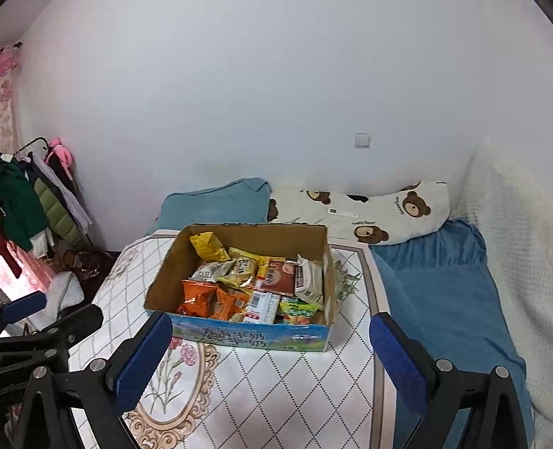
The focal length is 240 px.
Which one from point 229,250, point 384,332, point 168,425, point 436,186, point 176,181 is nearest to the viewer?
point 384,332

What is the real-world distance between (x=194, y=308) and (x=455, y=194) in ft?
4.775

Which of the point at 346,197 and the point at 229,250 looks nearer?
the point at 229,250

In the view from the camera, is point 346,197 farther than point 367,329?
Yes

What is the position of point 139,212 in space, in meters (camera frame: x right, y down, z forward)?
(-1.054, -0.107, 1.648)

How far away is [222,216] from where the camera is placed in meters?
1.288

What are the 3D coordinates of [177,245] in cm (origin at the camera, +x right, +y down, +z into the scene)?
(-22.4, 4.5, 51.4)

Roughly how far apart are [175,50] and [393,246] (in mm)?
1484

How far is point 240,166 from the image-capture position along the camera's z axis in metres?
1.333

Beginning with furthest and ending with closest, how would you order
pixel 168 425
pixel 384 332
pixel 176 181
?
pixel 176 181
pixel 168 425
pixel 384 332

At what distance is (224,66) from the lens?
996 mm

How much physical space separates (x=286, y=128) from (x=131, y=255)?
92.5 centimetres

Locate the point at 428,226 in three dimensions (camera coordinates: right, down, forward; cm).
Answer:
(74.0, -0.4, 101.4)

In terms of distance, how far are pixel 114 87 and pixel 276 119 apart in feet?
3.437

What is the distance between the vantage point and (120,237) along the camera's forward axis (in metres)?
1.868

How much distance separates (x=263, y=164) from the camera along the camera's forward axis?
130.8 cm

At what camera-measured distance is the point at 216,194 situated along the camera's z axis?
1399mm

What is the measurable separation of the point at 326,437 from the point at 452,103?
141.7 cm

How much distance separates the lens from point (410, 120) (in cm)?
100.2

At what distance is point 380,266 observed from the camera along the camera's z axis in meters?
0.578

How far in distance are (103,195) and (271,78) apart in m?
1.577

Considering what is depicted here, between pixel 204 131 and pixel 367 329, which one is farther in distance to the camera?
pixel 204 131

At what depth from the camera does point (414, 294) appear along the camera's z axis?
2.719ft
